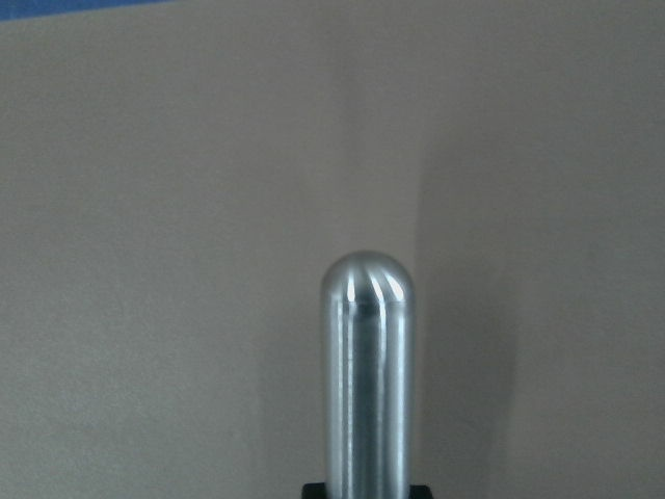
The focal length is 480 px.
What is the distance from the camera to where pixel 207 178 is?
16.1 cm

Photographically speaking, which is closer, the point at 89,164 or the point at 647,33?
the point at 647,33

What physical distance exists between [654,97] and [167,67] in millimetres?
150

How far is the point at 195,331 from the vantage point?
178mm

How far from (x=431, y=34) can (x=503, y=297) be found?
0.089 meters

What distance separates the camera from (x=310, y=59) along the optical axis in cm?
14.9

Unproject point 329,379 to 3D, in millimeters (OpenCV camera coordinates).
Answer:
(-1, 42, 161)

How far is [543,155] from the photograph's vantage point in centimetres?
15.3

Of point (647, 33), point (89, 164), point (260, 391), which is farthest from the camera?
point (260, 391)

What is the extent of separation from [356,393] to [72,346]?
11.1 cm

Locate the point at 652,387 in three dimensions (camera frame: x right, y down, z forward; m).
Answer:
(0.115, 0.049, 0.173)

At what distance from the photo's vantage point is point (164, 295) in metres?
0.175

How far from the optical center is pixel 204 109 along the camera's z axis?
15.5 cm

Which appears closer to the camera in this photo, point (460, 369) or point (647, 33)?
point (647, 33)

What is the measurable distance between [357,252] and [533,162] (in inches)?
2.48

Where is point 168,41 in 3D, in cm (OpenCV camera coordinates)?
(-5.1, -6.6, 15.0)

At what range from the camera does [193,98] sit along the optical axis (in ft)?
0.507

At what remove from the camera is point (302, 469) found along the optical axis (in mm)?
192

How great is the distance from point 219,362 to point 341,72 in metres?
0.111

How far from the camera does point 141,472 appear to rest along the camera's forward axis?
19.8cm

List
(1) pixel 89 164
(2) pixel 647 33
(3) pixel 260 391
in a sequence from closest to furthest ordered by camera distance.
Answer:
1. (2) pixel 647 33
2. (1) pixel 89 164
3. (3) pixel 260 391

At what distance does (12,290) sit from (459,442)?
17.6cm
